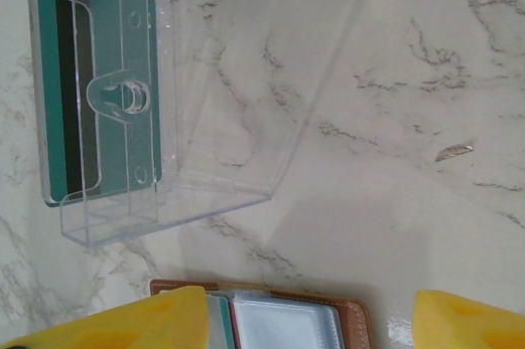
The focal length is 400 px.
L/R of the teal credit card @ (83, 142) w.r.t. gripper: Left
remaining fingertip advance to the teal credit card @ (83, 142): 8.4 centimeters
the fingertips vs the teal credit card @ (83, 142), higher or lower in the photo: Lower
